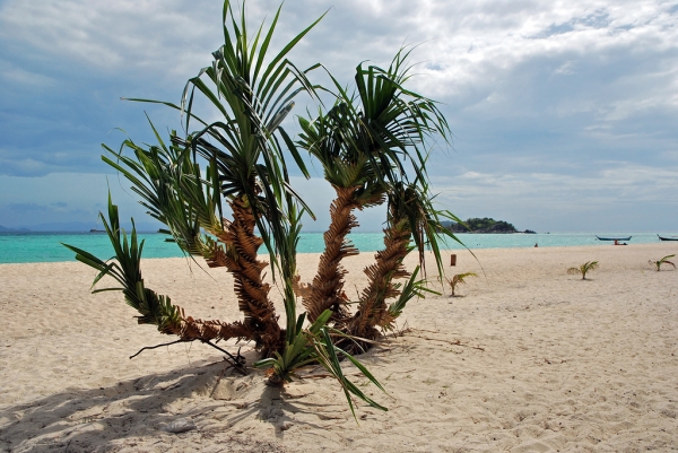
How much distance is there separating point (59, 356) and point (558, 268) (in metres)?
16.5

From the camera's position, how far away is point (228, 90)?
3.26 metres

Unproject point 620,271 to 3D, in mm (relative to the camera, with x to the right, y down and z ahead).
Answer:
(9413, 1509, 15148)

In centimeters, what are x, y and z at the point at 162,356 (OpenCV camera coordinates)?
(-228, 167, 584)

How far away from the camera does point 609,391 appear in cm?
396

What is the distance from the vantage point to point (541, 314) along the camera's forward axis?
769cm

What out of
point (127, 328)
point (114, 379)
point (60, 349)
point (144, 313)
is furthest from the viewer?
point (127, 328)

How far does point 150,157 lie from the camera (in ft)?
13.3

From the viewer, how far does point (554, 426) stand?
333cm

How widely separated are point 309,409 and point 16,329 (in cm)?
715

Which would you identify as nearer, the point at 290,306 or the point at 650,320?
the point at 290,306

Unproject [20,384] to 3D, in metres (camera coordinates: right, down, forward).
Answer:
(-3.23, 1.61, 4.61)

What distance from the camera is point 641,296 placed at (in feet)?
29.7

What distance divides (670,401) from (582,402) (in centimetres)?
73

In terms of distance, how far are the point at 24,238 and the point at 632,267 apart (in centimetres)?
8857

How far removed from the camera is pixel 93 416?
3.60 metres

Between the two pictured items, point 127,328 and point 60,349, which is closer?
point 60,349

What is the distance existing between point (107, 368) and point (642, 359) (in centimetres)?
596

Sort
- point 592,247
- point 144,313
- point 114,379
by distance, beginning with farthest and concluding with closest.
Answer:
1. point 592,247
2. point 114,379
3. point 144,313

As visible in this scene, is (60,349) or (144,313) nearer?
(144,313)

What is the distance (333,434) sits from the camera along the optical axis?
3.19m

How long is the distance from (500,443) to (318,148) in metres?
3.08

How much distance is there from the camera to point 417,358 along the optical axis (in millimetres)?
4965
